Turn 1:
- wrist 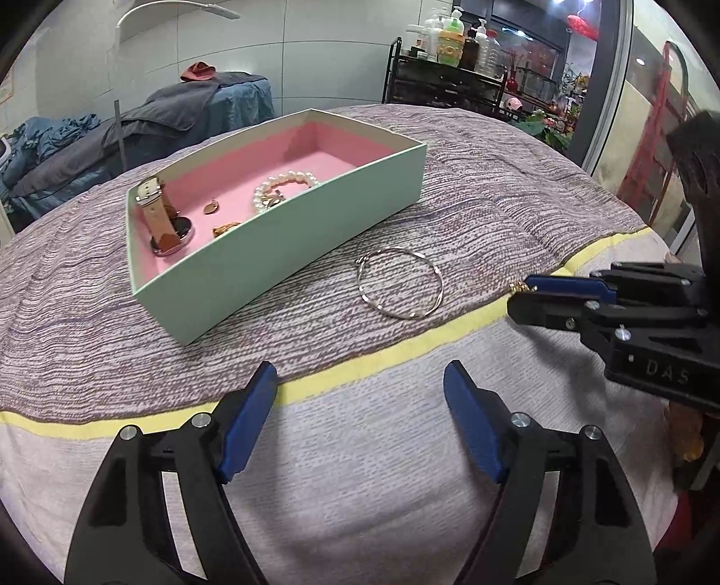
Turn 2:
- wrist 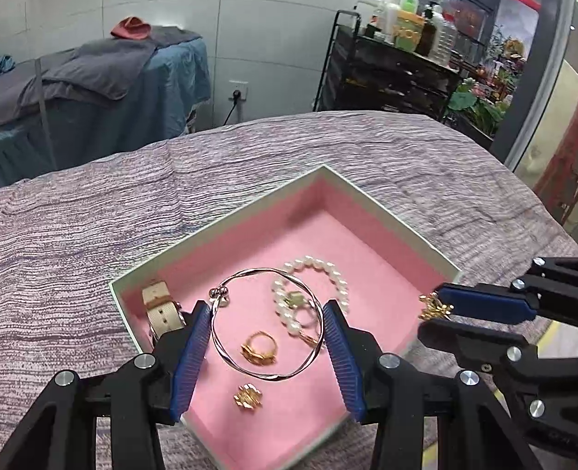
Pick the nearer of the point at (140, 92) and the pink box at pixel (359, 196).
pink box at pixel (359, 196)
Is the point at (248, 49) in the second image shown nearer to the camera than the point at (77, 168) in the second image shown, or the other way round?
point at (77, 168) in the second image shown
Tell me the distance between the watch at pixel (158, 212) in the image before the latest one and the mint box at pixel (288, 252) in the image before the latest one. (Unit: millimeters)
104
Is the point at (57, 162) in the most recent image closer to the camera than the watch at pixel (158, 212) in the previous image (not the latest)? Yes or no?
No
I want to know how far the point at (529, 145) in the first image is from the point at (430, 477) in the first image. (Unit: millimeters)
502
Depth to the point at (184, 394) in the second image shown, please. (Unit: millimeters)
74
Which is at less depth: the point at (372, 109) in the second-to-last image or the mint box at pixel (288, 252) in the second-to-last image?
mint box at pixel (288, 252) in the second-to-last image
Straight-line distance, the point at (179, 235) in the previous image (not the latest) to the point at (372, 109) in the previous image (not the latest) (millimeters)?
375
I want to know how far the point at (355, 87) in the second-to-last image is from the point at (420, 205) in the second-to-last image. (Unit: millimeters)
1198
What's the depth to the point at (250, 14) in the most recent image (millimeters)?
916
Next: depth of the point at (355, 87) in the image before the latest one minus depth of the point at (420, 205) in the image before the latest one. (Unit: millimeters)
822
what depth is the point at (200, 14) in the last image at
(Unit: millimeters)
900
